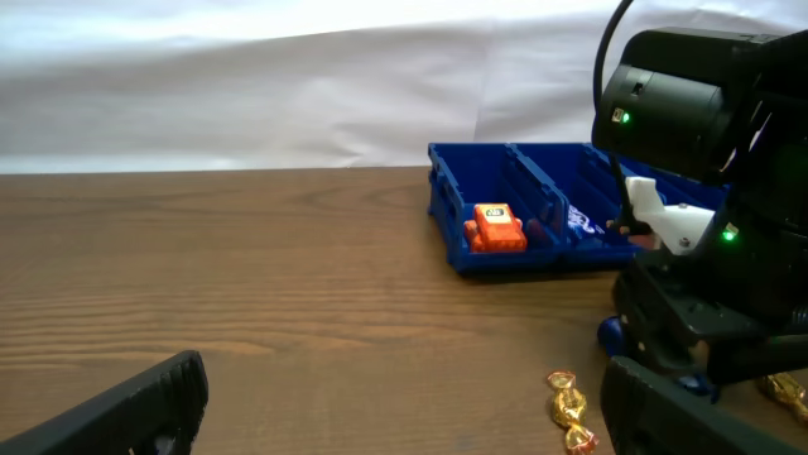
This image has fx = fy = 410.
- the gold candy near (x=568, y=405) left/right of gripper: right
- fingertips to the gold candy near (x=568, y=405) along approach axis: 5in
